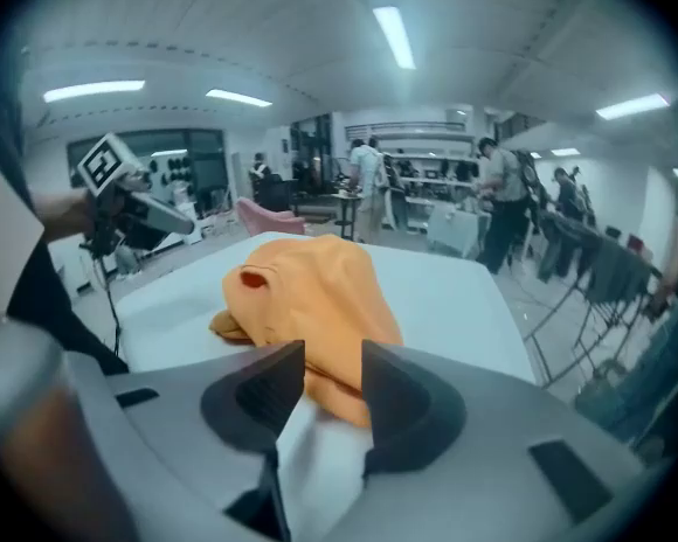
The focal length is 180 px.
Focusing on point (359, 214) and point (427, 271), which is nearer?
point (427, 271)

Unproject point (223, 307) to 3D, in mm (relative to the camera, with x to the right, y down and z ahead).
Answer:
(-214, 72, 293)

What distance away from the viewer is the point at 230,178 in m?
3.715

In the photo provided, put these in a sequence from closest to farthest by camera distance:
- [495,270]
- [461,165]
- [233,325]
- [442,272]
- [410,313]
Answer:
[233,325]
[410,313]
[442,272]
[495,270]
[461,165]

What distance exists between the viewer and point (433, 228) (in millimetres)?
2268

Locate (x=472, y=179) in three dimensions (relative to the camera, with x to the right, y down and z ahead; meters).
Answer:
(2.280, -1.501, 2.343)

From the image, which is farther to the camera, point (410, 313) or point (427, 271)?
point (427, 271)

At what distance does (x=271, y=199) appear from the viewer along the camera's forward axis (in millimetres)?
2484

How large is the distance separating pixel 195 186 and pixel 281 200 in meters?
2.618

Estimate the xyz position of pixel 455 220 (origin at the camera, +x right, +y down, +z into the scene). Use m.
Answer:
(1.472, -0.618, 1.945)

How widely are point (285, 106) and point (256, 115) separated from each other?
82.4cm

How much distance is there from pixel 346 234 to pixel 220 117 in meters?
4.144

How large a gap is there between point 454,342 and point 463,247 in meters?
2.199

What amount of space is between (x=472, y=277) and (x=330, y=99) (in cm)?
441.3

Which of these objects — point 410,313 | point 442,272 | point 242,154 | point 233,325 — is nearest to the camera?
point 233,325

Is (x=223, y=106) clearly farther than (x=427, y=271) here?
Yes

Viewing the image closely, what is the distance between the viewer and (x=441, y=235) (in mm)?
2168

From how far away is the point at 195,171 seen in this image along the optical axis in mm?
2991

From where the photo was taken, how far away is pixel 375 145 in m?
2.803

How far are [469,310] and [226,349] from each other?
0.402m

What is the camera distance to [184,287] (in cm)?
34.1

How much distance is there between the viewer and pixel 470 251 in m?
1.977

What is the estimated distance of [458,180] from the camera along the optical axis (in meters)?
2.431
